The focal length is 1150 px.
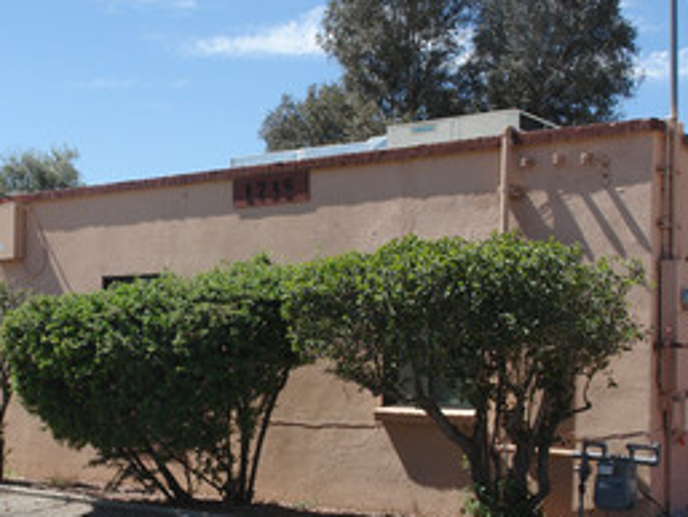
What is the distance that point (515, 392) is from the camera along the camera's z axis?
996cm

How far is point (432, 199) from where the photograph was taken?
11.6 metres

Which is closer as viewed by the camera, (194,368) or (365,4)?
(194,368)

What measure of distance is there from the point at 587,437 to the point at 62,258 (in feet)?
22.4

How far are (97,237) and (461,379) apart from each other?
232 inches

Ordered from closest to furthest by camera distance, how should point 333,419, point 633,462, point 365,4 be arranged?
1. point 633,462
2. point 333,419
3. point 365,4

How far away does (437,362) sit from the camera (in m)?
9.43

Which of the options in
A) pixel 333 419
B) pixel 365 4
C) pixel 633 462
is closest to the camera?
pixel 633 462

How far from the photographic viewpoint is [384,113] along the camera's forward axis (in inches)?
1215

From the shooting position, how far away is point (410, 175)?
38.6 feet

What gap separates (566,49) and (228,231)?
18.9m

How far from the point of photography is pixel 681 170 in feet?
36.4

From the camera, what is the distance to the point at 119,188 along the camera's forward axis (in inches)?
536

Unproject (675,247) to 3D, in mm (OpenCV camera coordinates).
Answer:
(2883, -79, 10766)

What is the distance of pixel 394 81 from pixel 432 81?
3.37 ft

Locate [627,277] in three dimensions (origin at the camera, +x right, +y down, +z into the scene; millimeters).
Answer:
(2405, 175, 10431)

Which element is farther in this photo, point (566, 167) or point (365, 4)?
point (365, 4)

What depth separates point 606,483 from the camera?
983 centimetres

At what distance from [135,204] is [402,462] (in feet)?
15.0

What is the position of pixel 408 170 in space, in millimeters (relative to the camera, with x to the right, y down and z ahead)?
(616, -874, 11796)

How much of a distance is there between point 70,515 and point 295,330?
3.00 metres

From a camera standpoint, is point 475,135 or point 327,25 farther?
point 327,25

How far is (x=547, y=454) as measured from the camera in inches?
400
